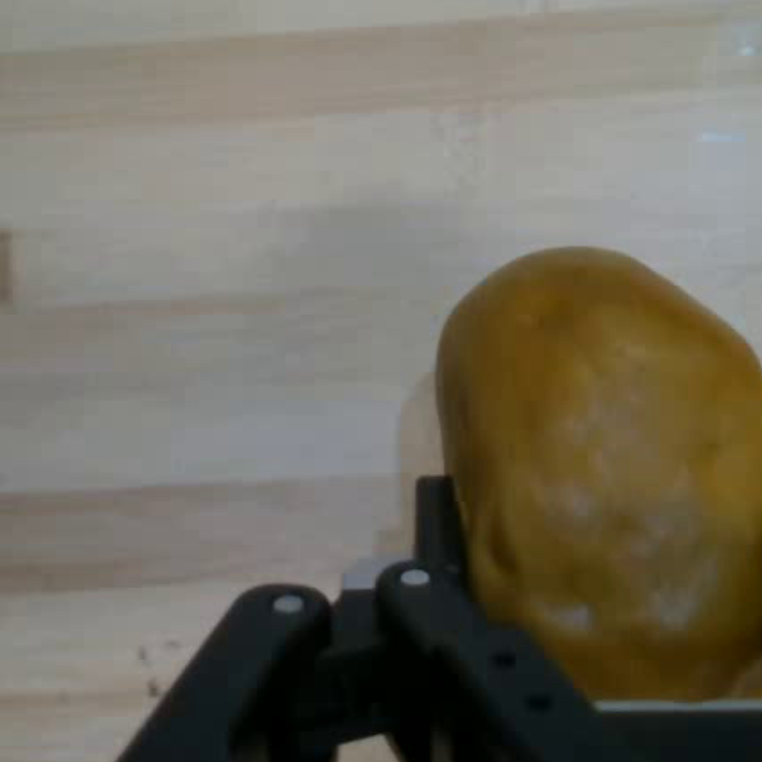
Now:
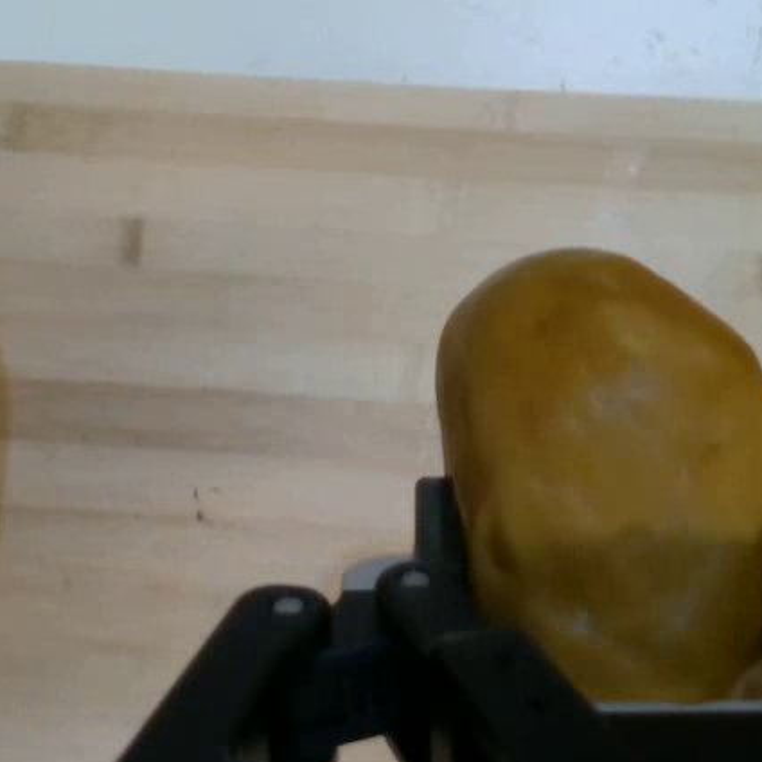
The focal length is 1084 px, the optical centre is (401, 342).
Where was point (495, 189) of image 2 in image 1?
[534, 113]
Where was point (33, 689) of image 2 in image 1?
out of view
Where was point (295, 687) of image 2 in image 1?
on the gripper
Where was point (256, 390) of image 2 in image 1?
[211, 481]
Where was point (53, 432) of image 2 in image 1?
out of view
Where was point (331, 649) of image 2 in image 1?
on the gripper
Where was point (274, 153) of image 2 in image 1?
[192, 98]
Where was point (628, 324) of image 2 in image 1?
moved
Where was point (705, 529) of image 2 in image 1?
moved
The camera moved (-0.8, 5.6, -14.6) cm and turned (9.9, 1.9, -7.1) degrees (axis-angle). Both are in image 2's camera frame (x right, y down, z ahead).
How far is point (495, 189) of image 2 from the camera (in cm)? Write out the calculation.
Same point in image 1: (534, 113)
Lens distortion: small
Without the rotation = (534, 113) rotated by (-9.9, -1.9, 7.1) degrees = (511, 319)
Disparity in y = 319 - 189 = 130 px
Pixels from centre = 319 - 342 = -23 px
Depth = (focal length * move down - pixels from centre * move ahead) / disparity = (1084 * 5.6 - (-23) * (-14.6)) / 130 = (6070.4 - 335.8) / 130 = 5734.6 / 130 = 44.1 cm
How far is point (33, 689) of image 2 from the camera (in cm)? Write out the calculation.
Same point in image 1: out of view, so can't triangulate
Estimated depth ≈ 36.6 cm
